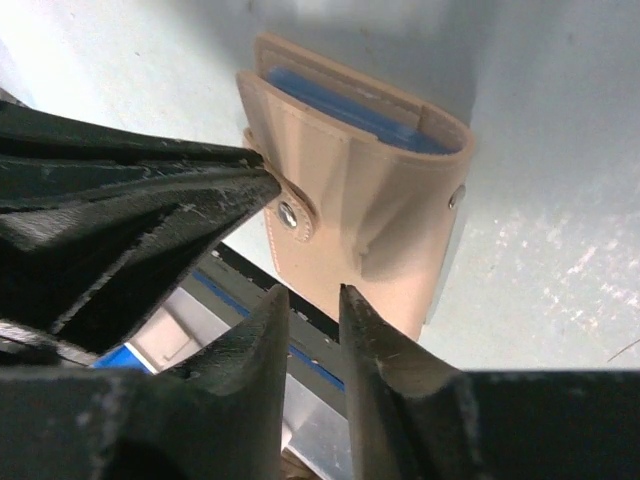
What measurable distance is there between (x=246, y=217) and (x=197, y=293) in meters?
0.26

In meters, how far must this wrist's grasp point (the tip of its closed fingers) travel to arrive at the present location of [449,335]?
0.06

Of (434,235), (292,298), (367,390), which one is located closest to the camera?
(367,390)

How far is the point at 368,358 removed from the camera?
8.4 cm

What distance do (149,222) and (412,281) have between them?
0.277 feet

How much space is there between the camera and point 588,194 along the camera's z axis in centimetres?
9.7

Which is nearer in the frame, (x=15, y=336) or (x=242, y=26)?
(x=15, y=336)

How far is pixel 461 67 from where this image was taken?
0.317 ft

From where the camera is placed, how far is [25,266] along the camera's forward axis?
0.375 feet

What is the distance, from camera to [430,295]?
153 millimetres

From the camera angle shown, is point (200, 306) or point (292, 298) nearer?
point (292, 298)

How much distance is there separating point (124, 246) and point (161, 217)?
0.01 m

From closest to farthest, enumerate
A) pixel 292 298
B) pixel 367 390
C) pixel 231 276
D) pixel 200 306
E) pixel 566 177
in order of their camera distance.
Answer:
1. pixel 367 390
2. pixel 566 177
3. pixel 292 298
4. pixel 231 276
5. pixel 200 306

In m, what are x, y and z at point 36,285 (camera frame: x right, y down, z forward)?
(-0.080, 0.013, 0.120)

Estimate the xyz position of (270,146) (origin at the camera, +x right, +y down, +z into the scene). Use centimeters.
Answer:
(-1.6, -3.0, 13.8)

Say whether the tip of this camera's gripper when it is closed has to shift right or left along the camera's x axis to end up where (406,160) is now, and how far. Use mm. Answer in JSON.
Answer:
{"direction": "right", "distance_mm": 23}

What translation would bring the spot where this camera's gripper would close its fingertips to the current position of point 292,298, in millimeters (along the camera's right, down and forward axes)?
(-14, 17, 104)

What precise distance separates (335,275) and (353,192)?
5.3 cm

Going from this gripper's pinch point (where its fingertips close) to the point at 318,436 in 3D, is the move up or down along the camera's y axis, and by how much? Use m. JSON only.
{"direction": "down", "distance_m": 0.199}

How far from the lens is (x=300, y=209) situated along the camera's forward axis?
14.6cm

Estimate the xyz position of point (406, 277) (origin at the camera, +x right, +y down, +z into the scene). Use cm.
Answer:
(2.8, 1.2, 14.1)

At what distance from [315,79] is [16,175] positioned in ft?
0.26

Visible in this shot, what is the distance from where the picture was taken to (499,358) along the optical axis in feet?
0.53

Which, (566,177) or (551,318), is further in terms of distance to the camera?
(551,318)

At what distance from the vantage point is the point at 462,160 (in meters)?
0.10

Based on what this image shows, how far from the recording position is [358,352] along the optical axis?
9.0 cm

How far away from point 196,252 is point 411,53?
3.55 inches
